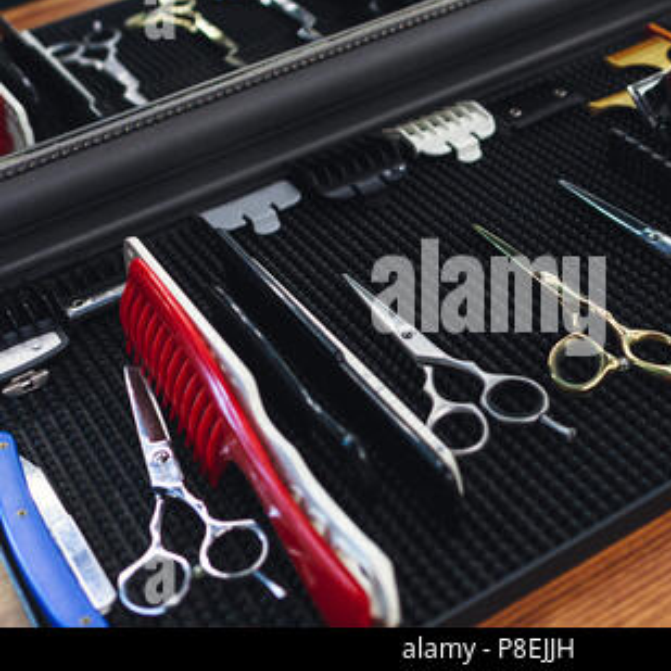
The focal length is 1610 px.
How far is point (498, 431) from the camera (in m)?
0.682
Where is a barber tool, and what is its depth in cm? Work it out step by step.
Pixel: (250, 444)
Edges: (124, 244), (381, 622)
Apparent size = √((381 - 124)² + (622 - 244)²) = 457 px
Actual size ≈ 18.5 cm
Distance = focal length · actual size / apparent size = 1610 · 18.5 / 457 = 65.2 cm
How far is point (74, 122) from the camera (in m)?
0.825
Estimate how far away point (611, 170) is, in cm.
82.8
